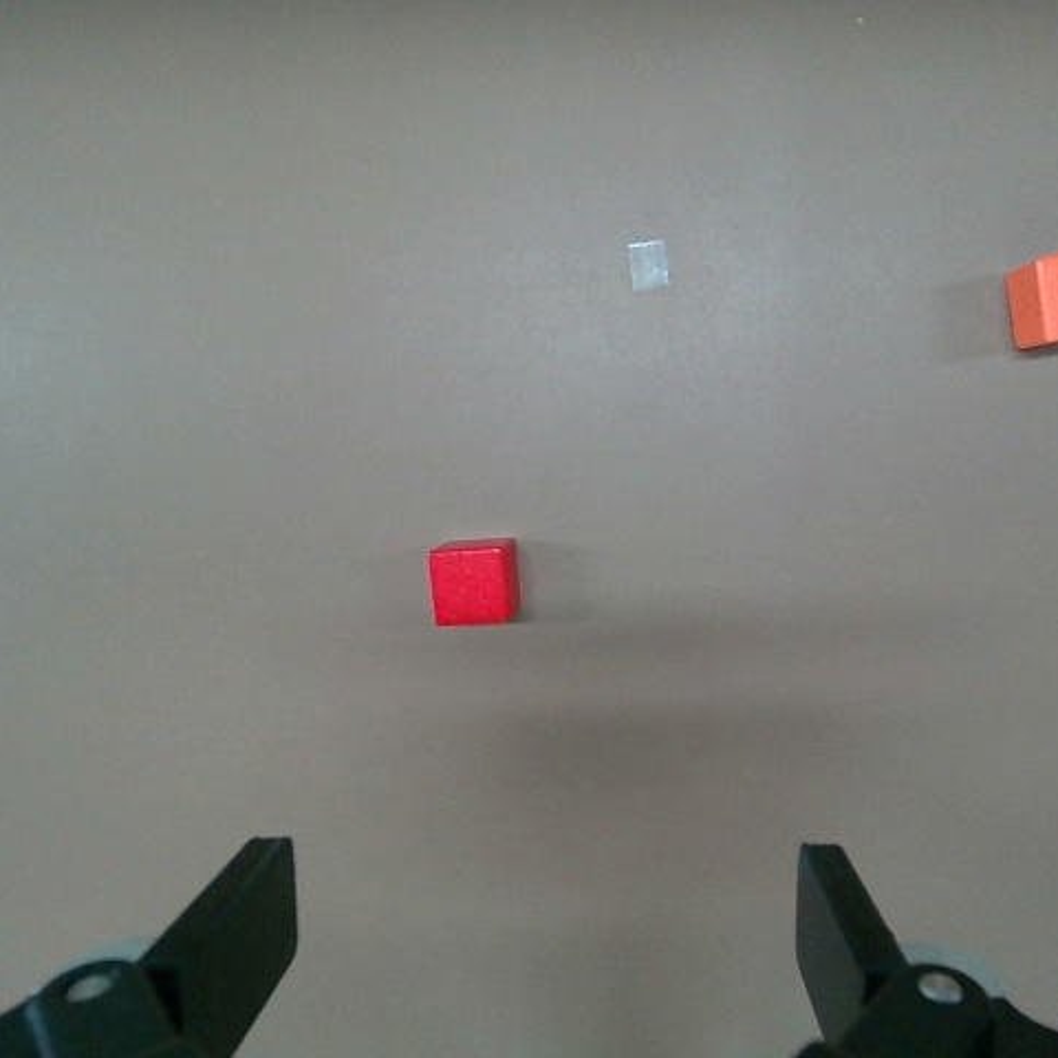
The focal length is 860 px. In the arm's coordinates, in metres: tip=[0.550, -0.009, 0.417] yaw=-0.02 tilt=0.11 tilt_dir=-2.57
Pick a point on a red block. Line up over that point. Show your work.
Red block: at (477, 583)
Going straight down, the gripper lands at: (646, 536)
Error right in the picture: about -0.107 m
Error up in the picture: about -0.021 m
Picture right, in the arm's axes = (cos(yaw), sin(yaw)) = (cos(-0.02), sin(-0.02)) = (1.000, -0.020)
Picture up, in the arm's axes = (-sin(yaw), cos(yaw)) = (0.020, 1.000)
Move = error right * picture right + error up * picture up = -0.107 * (1.000, -0.020) + (-0.021) * (0.020, 1.000) = (-0.107, -0.019) m
Target = tip + move = (0.550, -0.009) + (-0.107, -0.019) = (0.443, -0.028) m
Distance to move = sqrt((-0.107)^2 + (-0.019)^2) = 0.109 m
Lined up before moving (within 0.02 m)? 0.109 >= 0.02, so no
